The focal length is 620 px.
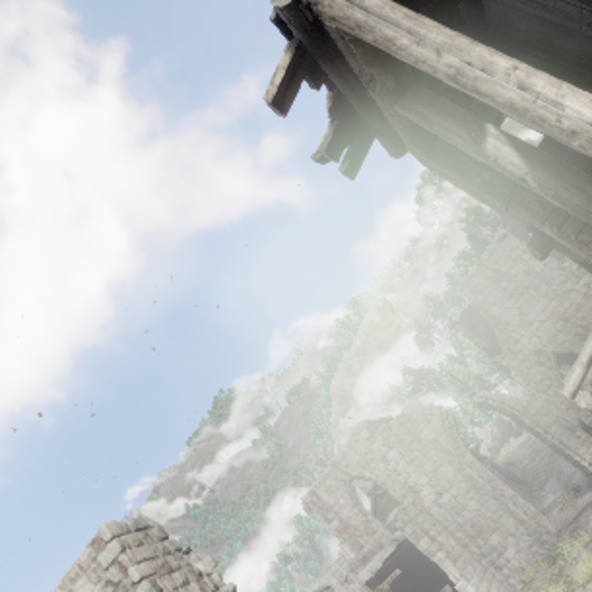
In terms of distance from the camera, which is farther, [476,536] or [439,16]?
[476,536]

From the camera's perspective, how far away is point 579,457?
33.0 m

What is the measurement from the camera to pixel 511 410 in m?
34.3

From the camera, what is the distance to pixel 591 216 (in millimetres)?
7338

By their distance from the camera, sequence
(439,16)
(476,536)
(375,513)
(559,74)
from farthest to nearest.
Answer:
(375,513), (476,536), (559,74), (439,16)

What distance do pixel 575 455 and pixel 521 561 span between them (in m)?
5.87

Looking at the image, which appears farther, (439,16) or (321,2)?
(439,16)

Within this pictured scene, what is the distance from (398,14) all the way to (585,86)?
4855mm

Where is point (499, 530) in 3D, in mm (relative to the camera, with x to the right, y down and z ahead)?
(9915, 11734, 33724)

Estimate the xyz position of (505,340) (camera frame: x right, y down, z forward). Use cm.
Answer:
(1072, 224, 3491)

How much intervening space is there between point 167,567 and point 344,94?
11421 mm

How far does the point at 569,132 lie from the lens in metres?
5.32

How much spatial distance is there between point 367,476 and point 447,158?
28652 millimetres

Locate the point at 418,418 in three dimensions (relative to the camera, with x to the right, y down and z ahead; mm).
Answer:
(6426, 6653, 36013)

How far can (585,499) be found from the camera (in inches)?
1318

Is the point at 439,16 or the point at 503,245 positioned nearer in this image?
the point at 439,16

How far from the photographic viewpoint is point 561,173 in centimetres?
744

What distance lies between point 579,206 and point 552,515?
33615 mm

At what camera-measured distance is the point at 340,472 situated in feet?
121

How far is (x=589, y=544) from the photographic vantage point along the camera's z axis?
93.4 feet

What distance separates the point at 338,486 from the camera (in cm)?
3676

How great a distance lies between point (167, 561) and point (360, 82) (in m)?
11.7

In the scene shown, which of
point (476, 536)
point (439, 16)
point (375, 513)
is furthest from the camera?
point (375, 513)
